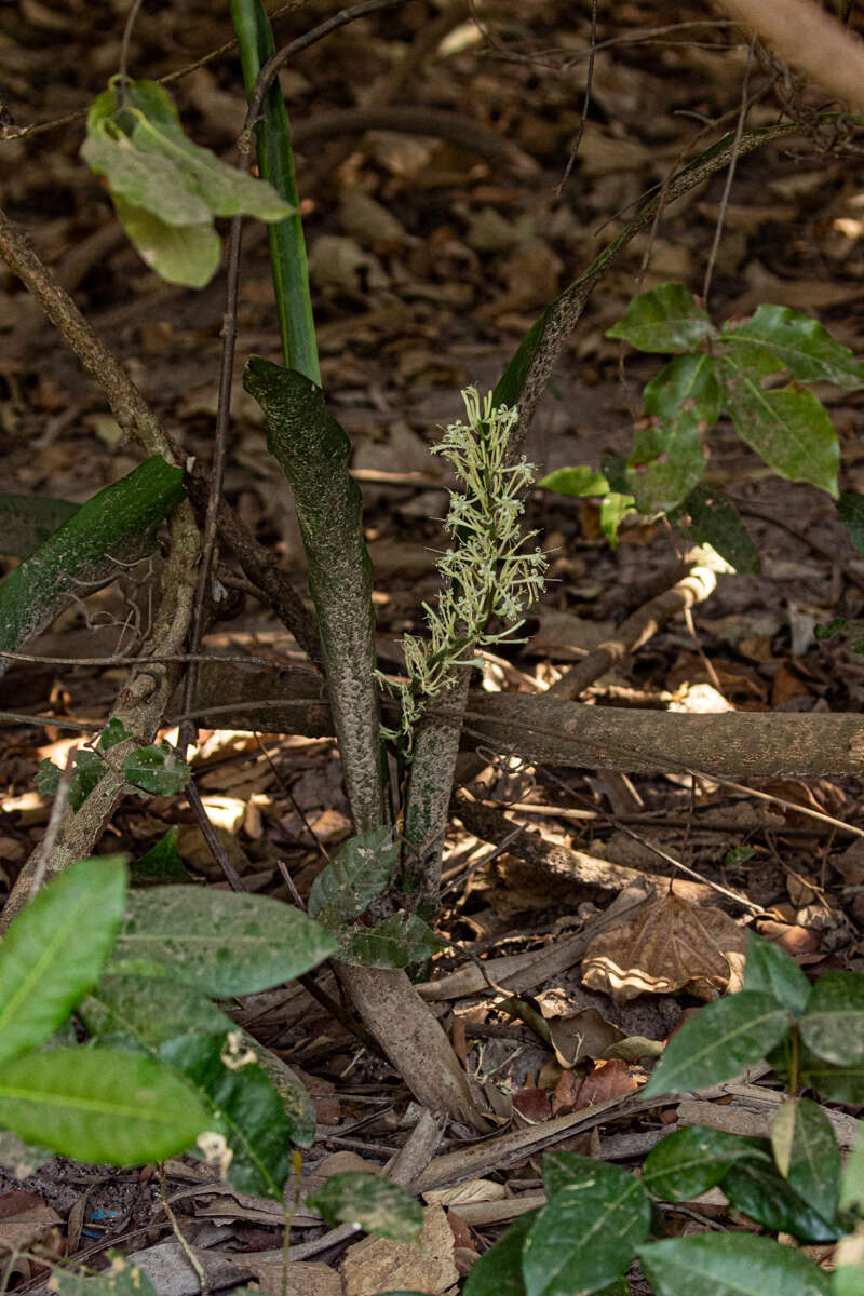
### Quick check: the mottled green leaf at [221, 939] wider than 9 centimeters?
[1] Yes [2] No
[2] No

### The mottled green leaf at [221, 939] — real length?
[1] 15.2 centimeters [2] 8.3 centimeters
[2] 8.3 centimeters

### Does the green leaflet at [167, 181] measure less than 2 centimeters from side to side?
[1] No [2] Yes
[1] No

### How much length does the green leaf at [202, 1069] have?
[1] 10.3 centimeters [2] 18.4 centimeters
[1] 10.3 centimeters

